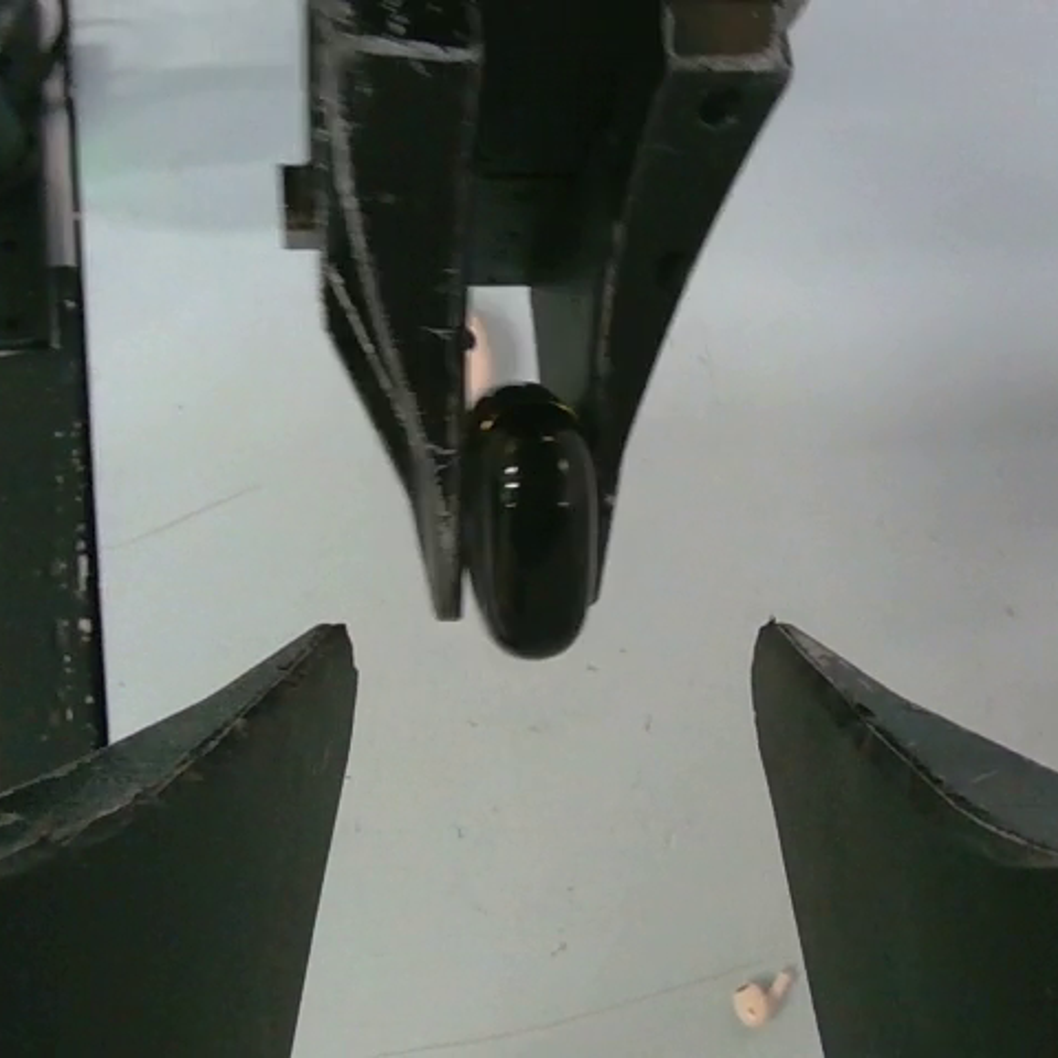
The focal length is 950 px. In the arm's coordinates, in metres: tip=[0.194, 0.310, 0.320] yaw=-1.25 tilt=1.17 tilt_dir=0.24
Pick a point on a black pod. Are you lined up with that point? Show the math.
Black pod: at (532, 505)
Spot straight below the gripper: (422, 748)
Error right in the picture ≈ 0.000 m
Error up in the picture ≈ 0.028 m
Picture right, in the arm's axes = (cos(yaw), sin(yaw)) = (cos(-1.25), sin(-1.25)) = (0.315, -0.949)
Picture up, in the arm's axes = (-sin(yaw), cos(yaw)) = (0.949, 0.315)
Move = error right × picture right + error up × picture up = 0.000 × (0.315, -0.949) + 0.028 × (0.949, 0.315) = (0.027, 0.009) m
Goal = tip + move = (0.194, 0.310) + (0.027, 0.009) = (0.221, 0.319) m
Length of the move = √(0.027² + 0.009²) = 0.028 m
Lined up (within 0.02 m)? 0.028 ≥ 0.02, so no
